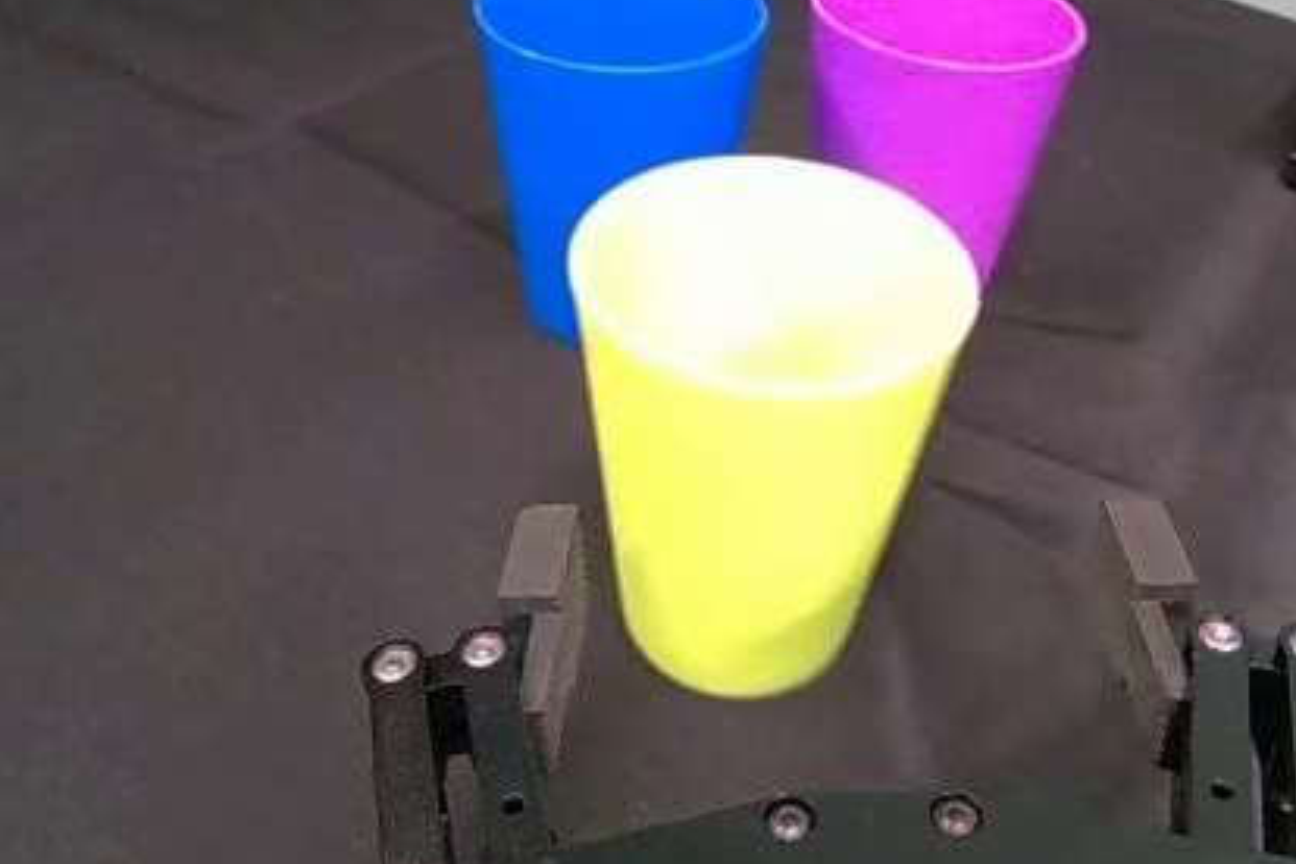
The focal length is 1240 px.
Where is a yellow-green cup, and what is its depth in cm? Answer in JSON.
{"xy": [781, 311], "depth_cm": 23.0}
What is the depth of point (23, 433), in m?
0.260
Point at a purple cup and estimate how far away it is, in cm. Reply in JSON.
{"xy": [968, 108], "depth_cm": 26.2}
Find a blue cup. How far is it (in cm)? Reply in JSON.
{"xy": [618, 29], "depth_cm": 30.1}
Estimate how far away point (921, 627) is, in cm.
23.9
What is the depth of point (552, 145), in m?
0.258
